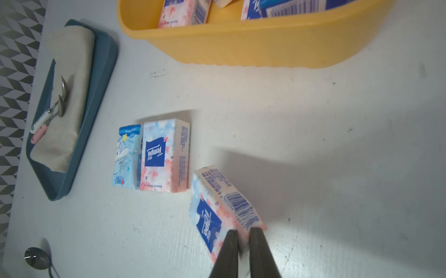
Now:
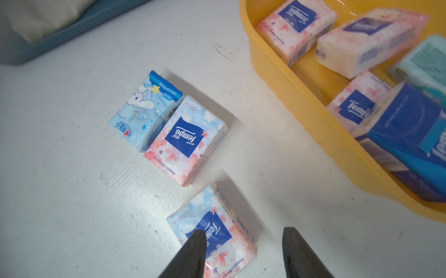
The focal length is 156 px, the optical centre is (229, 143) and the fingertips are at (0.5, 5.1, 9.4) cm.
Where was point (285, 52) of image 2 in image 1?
[182, 25]
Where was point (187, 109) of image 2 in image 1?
[147, 133]
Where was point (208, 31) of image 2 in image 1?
[143, 70]
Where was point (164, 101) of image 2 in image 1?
[132, 140]
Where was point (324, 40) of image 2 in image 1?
out of view
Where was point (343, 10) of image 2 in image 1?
out of view
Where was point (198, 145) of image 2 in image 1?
[165, 151]
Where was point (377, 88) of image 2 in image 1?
out of view
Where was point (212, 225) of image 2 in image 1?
[205, 212]
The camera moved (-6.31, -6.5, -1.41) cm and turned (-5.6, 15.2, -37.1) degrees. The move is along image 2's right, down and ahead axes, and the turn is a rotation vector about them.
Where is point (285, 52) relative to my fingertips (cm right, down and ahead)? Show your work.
Match in image 1: (182, 25)
Lens distortion: small
Without the rotation = (182, 25) rotated by (5.6, -15.2, 37.1) degrees = (232, -26)
Parallax in y = -26 - 52 = -78 px
Pixels from centre = -26 - 143 = -169 px
Depth = (focal length * move down - pixels from centre * move ahead) / parallax = (156 * (-6.5) - (-169) * (-1.41)) / (-78) = (-1014 - 238.29) / (-78) = -1252.29 / (-78) = 16.1 cm
Right of the camera: about 5.7 cm
Down from the camera: about -8.8 cm
From the fingertips = (right, down, depth) - fingertips = (5.7, -8.8, 16.1) - (0.5, 5.1, 9.4) = (5.2, -13.9, 6.7) cm
Between the fingers? no
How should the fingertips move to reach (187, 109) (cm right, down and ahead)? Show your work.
Match in image 1: (147, 133)
Lens distortion: small
Without the rotation = (147, 133) rotated by (5.6, -15.2, 37.1) degrees = (119, 42)
Parallax in x = 119 - 187 = -68 px
Pixels from centre = 119 - 229 = -110 px
Depth = (focal length * move right - pixels from centre * move ahead) / parallax = (156 * (-6.31) - (-110) * (-1.41)) / (-68) = (-984.36 - 155.1) / (-68) = -1139.46 / (-68) = 16.8 cm
Right of the camera: about -4.6 cm
Down from the camera: about -3.4 cm
From the fingertips = (right, down, depth) - fingertips = (-4.6, -3.4, 16.8) - (0.5, 5.1, 9.4) = (-5.1, -8.5, 7.4) cm
Between the fingers? no
